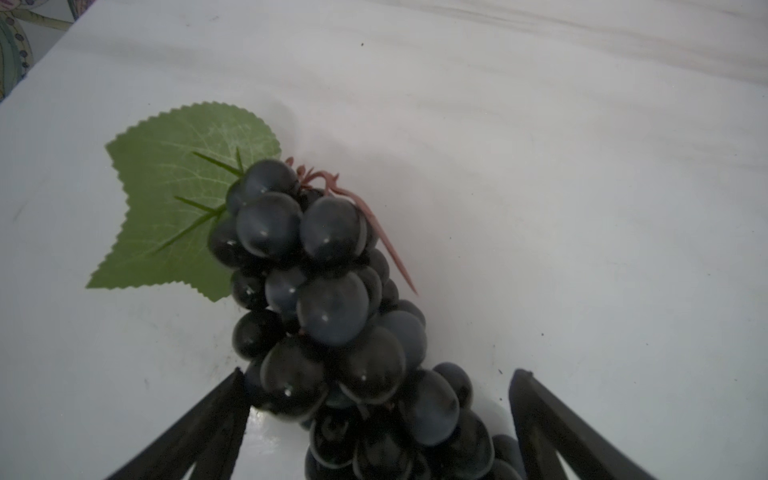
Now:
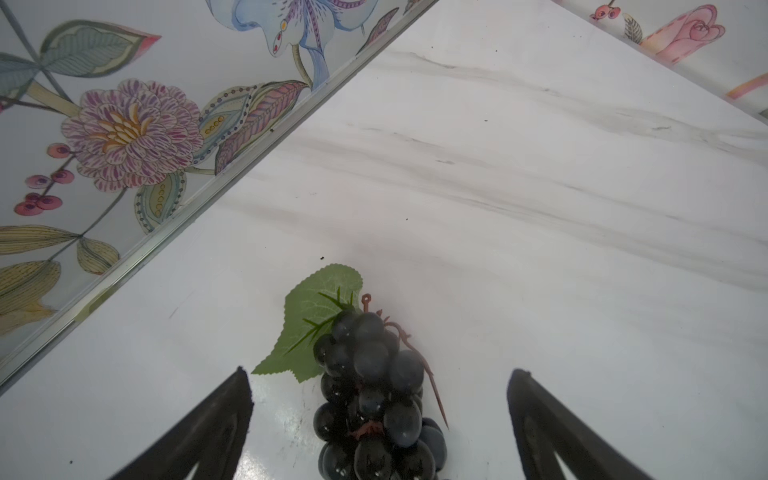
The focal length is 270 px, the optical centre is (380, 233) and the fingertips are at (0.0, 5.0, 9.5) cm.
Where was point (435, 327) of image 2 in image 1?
[401, 186]
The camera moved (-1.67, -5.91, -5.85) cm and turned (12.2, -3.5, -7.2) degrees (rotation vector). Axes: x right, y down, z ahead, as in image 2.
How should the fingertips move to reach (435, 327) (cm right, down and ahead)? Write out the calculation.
In image 1: (401, 186)
Lens distortion: small, but non-square pixels can throw off triangulation
Estimated depth ≈ 19.7 cm
Right of the camera ≈ 4.0 cm
Down from the camera ≈ 6.4 cm
Offset = (right, down, depth) - fingertips = (4.0, 6.4, 19.7) - (0.0, 5.0, 9.5) = (4.0, 1.4, 10.2) cm
Between the fingers? no
